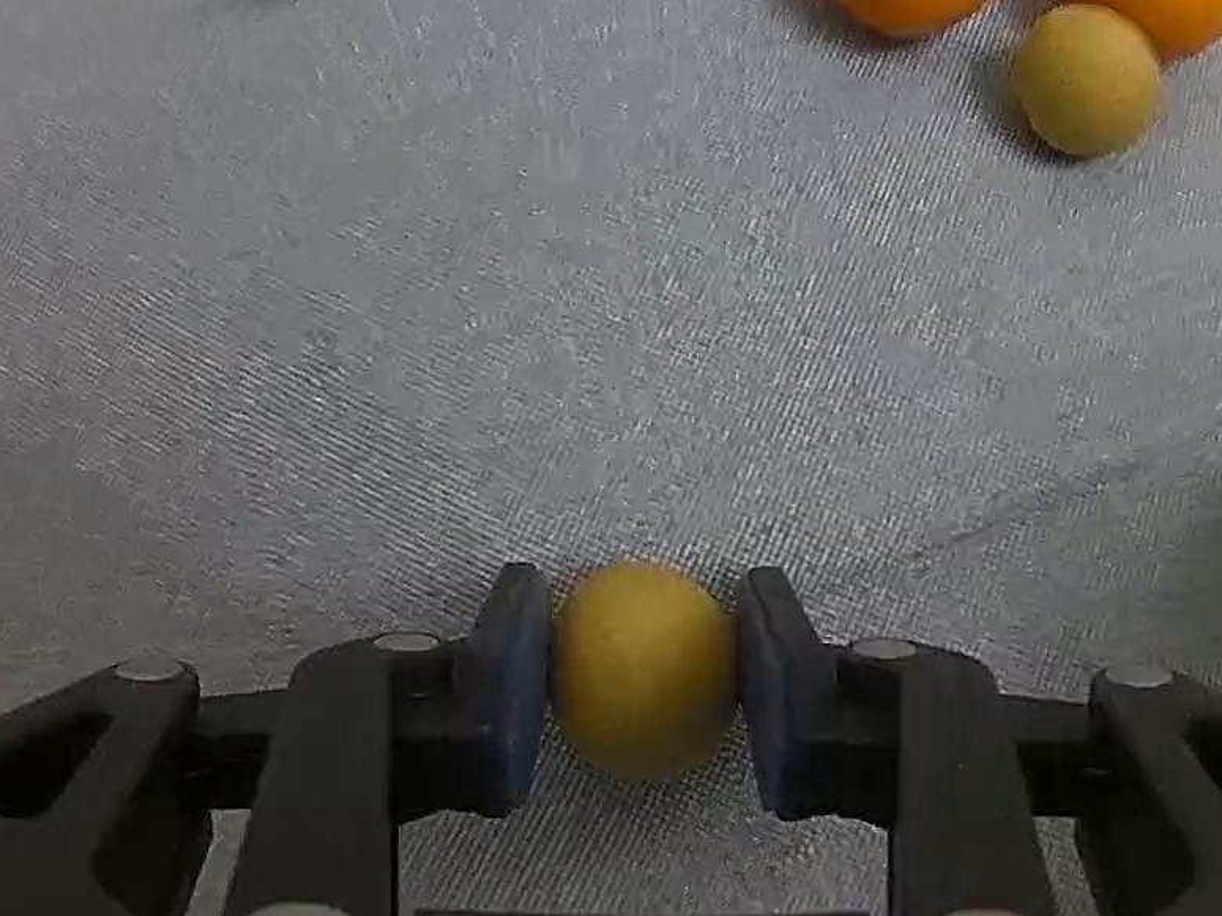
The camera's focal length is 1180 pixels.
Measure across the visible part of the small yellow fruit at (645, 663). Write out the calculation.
True size ≈ 2.7 cm
Edge pixels: (645, 562), (645, 781)
Apparent size = 781 - 562 = 219 px
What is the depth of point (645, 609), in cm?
13.4
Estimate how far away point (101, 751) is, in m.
0.08
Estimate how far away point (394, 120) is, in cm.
21.1
